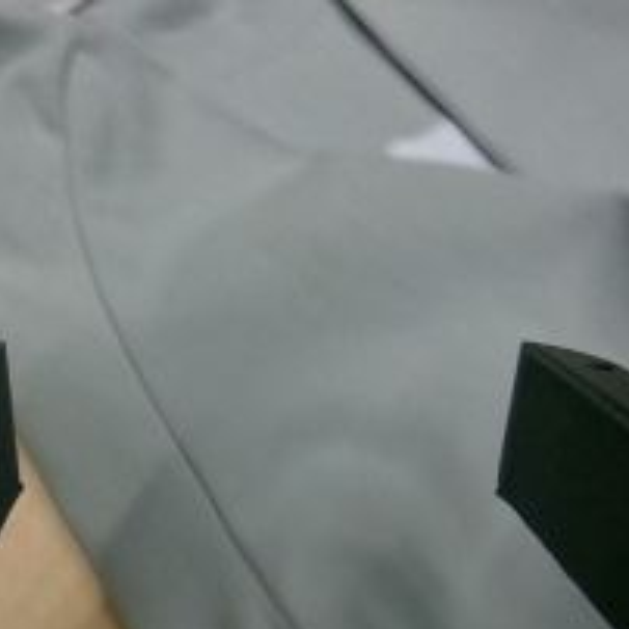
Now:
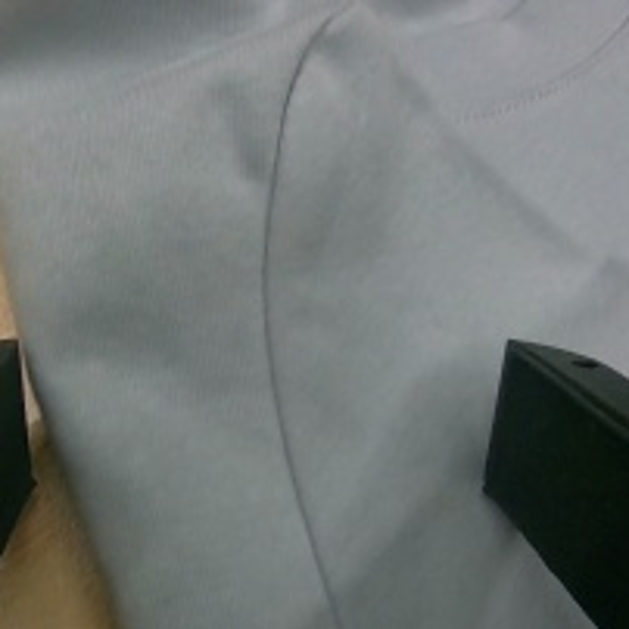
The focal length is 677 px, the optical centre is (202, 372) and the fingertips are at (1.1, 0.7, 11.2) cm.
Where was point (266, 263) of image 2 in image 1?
[69, 182]
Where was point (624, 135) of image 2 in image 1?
[323, 78]
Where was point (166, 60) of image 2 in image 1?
out of view
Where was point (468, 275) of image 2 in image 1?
[220, 177]
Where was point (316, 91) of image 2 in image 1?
[83, 74]
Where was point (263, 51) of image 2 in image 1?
[44, 55]
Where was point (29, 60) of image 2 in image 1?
out of view
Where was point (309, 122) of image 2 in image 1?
[82, 92]
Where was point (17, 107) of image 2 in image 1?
out of view
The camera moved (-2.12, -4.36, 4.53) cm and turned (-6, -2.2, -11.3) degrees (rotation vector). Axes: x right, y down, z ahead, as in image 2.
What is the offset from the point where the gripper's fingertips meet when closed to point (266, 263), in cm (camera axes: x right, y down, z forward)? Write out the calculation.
In image 1: (69, 182)
Lens distortion: small
With the camera's turn undone = (69, 182) rotated by (6, 2.2, 11.3) degrees = (139, 84)
Shift in y = 84 - 263 = -179 px
Pixels from centre = 84 - 372 = -288 px
Depth = (focal length * move down - pixels from centre * move ahead) / shift = (677 * (-4.36) - (-288) * 4.53) / (-179) = (-2951.72 - (-1304.64)) / (-179) = -1647.08 / (-179) = 9.2 cm
Right of the camera = (x - centre x) * depth / focal length = (266 - 202) * 9.2 / 677 = 0.9 cm
Down from the camera = (y - centre y) * depth / focal length = (263 - 372) * 9.2 / 677 = -1.5 cm
Offset = (right, down, depth) - fingertips = (0.9, -1.5, 9.2) - (1.1, 0.7, 11.2) = (-0.2, -2.2, -2.0) cm
Between the fingers? no
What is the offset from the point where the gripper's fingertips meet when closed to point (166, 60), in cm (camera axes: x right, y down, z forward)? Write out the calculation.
In image 1: out of view, so can't triangulate
Depth ≈ 11.1 cm
Right of the camera = (x - centre x) * depth / focal length = (166 - 202) * 11.1 / 677 = -0.6 cm
Down from the camera = (y - centre y) * depth / focal length = (60 - 372) * 11.1 / 677 = -5.1 cm
Offset = (right, down, depth) - fingertips = (-0.6, -5.1, 11.1) - (1.1, 0.7, 11.2) = (-1.7, -5.8, -0.1) cm
Between the fingers? no
